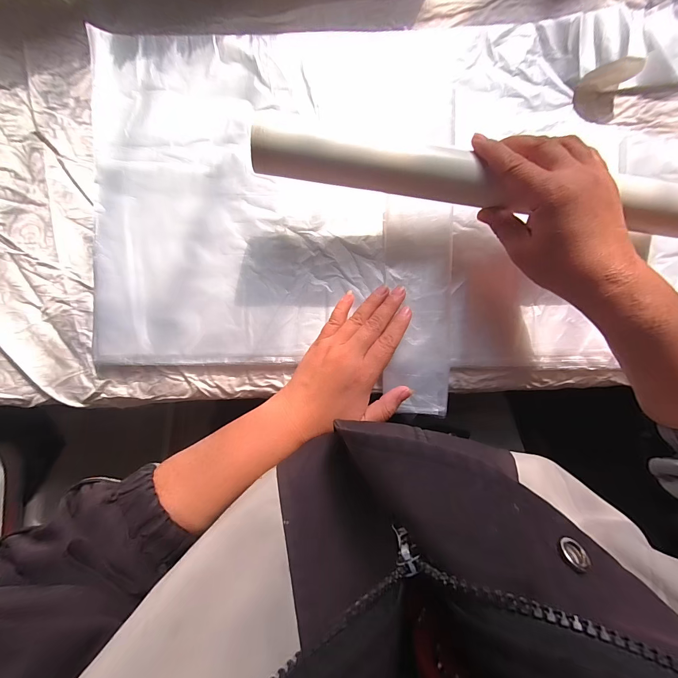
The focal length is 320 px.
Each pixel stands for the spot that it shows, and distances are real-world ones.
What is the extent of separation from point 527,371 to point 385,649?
26.9 cm

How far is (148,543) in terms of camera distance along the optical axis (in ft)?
0.724

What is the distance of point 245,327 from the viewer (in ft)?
1.005

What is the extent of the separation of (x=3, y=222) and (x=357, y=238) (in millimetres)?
344

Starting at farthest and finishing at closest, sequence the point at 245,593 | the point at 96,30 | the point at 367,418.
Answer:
the point at 96,30
the point at 367,418
the point at 245,593

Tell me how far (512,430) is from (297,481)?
1.121 feet

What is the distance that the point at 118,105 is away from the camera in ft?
0.995

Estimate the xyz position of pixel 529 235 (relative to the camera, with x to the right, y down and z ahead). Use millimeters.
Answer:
(138, -75, 232)

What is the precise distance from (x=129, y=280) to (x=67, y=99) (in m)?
0.187

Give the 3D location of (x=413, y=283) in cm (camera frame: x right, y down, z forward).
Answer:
(7.0, -5.2, 30.1)

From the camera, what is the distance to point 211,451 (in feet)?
0.824

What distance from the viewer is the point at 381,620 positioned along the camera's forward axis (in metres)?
0.111

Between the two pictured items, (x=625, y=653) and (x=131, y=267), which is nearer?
(x=625, y=653)

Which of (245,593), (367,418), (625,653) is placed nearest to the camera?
(625,653)

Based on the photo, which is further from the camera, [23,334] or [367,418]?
[23,334]

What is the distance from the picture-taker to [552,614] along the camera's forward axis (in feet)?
0.312

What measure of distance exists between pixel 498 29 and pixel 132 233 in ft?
1.282

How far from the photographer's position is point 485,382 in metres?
0.312

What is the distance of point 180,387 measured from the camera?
317 mm

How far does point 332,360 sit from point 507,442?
0.942 ft

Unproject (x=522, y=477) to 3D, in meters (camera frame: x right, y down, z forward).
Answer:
(0.123, 0.092, 0.214)

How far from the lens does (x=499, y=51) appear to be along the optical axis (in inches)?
11.70

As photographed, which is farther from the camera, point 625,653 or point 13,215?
point 13,215
